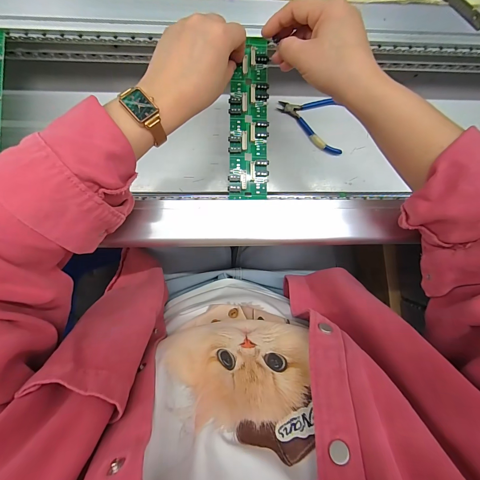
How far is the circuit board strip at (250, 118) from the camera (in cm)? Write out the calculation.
Edges: (249, 37), (247, 199)
Actual size ≈ 17.9 cm
Apparent size = √((249 − 247)² + (199 − 37)²) = 162 px
Focal length ≈ 270 px
Distance from the camera = focal length × actual size / apparent size = 270 × 17.9 / 162 = 29.8 cm
